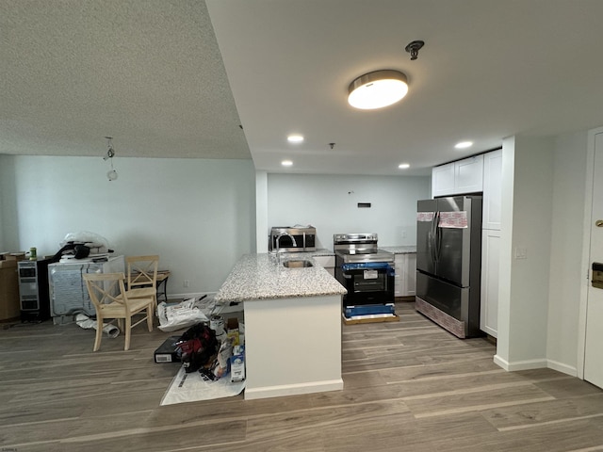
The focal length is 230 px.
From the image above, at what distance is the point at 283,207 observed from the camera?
13.8 feet

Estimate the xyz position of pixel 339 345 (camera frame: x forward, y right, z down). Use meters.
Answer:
(1.94, 0.32, 1.00)

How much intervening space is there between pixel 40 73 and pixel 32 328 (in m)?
3.36

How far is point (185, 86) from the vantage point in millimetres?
1734

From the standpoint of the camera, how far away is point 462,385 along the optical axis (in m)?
1.97

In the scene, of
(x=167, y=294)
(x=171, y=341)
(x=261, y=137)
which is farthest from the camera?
(x=167, y=294)

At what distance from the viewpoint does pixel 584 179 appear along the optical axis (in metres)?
1.99

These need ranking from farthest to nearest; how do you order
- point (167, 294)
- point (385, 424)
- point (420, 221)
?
1. point (167, 294)
2. point (420, 221)
3. point (385, 424)

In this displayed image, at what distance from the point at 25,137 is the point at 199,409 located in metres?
3.80

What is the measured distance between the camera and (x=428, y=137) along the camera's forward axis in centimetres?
213

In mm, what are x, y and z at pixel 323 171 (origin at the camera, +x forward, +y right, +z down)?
(3924, 377, -921)

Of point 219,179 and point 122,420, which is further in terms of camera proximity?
point 219,179

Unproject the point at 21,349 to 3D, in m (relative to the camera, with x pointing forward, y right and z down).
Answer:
(2.56, -3.11, 1.38)

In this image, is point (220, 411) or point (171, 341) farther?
point (171, 341)

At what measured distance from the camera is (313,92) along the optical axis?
1321 millimetres

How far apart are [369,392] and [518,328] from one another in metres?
1.56

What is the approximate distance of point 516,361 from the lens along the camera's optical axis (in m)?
2.18

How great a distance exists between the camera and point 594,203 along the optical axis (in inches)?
76.5

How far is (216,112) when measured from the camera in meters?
2.20

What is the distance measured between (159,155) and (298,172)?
228cm

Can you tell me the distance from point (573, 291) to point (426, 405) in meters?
1.72

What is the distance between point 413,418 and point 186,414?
5.41ft

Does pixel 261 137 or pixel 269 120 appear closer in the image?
pixel 269 120
